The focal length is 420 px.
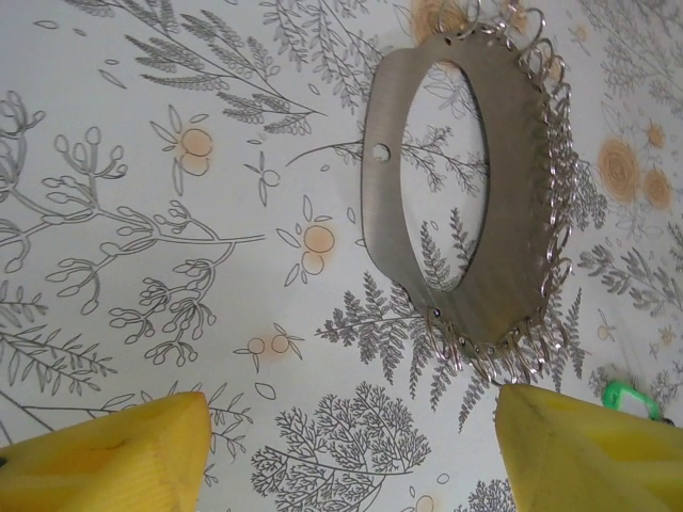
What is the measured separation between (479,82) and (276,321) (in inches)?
6.33

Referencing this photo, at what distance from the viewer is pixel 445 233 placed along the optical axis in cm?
19.5

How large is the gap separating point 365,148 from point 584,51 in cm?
18.1

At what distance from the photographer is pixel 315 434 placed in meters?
0.158

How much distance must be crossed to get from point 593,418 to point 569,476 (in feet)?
0.042

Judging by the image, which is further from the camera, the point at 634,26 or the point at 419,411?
the point at 634,26

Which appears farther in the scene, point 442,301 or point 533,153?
point 533,153

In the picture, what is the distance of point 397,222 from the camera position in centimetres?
18.4

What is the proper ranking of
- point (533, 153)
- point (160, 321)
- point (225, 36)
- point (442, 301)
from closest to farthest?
point (160, 321) → point (225, 36) → point (442, 301) → point (533, 153)

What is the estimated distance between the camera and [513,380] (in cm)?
20.4

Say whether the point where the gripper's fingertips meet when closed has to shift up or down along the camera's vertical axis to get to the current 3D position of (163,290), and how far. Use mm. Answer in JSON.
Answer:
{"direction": "up", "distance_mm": 23}

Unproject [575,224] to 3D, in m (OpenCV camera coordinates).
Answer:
(0.132, -0.018, 0.237)

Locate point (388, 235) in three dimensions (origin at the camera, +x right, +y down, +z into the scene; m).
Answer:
(0.019, -0.009, 0.182)

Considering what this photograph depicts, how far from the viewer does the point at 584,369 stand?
22.7 centimetres

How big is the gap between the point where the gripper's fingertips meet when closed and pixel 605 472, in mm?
50

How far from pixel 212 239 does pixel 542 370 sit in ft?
0.573

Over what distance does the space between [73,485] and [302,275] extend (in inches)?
4.30

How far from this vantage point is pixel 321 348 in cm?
16.3

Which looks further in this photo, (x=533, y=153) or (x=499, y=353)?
(x=533, y=153)

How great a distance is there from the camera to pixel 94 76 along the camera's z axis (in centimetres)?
13.8

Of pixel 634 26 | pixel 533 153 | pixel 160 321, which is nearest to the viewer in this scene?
pixel 160 321

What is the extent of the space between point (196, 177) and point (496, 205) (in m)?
0.145

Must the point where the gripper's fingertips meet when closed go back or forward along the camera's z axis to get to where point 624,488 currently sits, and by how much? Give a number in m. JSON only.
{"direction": "back", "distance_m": 0.039}

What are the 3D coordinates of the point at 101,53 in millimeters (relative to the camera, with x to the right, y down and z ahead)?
(-83, -69, 140)

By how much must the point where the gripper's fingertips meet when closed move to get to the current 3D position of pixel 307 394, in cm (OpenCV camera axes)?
(-1.6, 1.8, 6.5)

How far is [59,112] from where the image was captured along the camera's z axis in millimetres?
133

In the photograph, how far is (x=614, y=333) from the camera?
0.793 feet
